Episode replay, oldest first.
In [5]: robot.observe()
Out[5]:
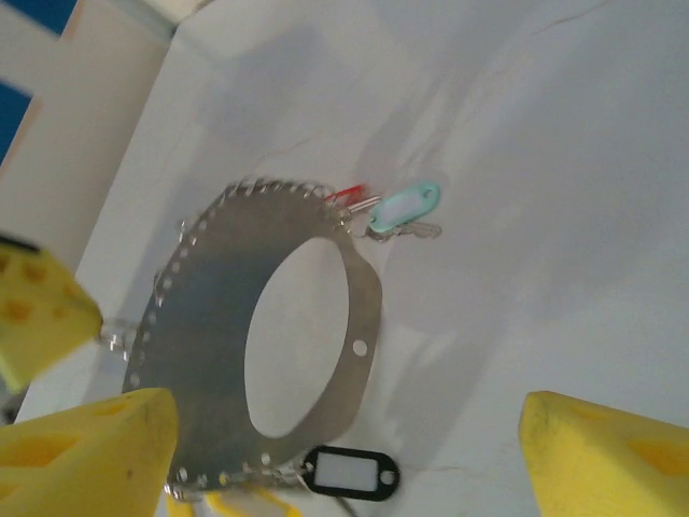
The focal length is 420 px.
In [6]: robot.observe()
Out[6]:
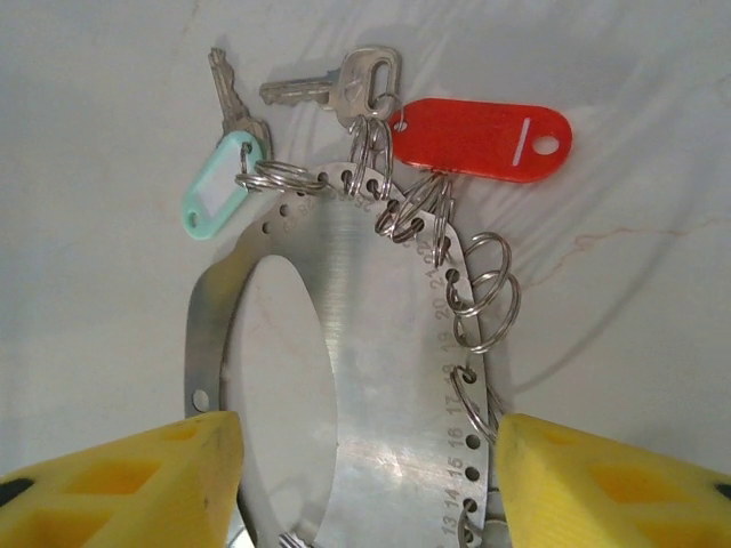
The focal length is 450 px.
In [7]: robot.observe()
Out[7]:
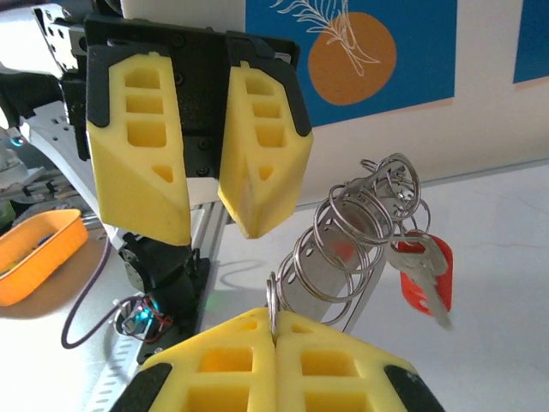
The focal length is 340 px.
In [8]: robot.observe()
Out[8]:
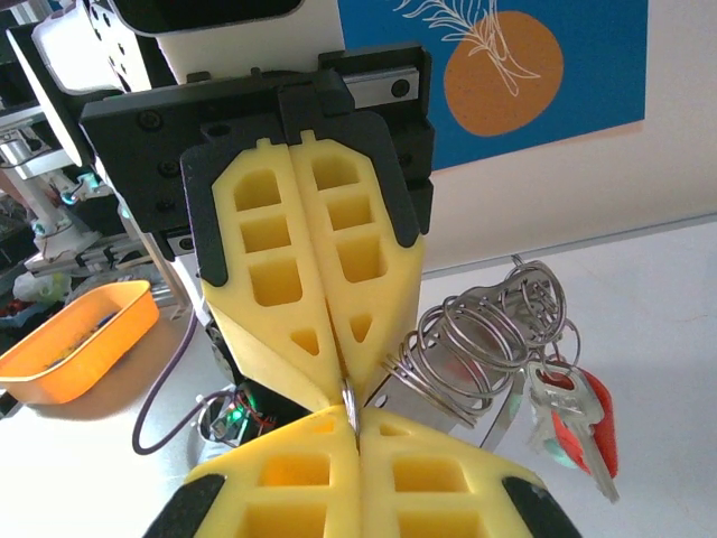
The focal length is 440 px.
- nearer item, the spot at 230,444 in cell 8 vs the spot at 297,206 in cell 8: spot at 297,206 in cell 8
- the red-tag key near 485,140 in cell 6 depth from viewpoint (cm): 11.7
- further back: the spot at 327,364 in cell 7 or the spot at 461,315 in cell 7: spot at 461,315 in cell 7
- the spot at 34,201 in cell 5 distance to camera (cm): 68.8
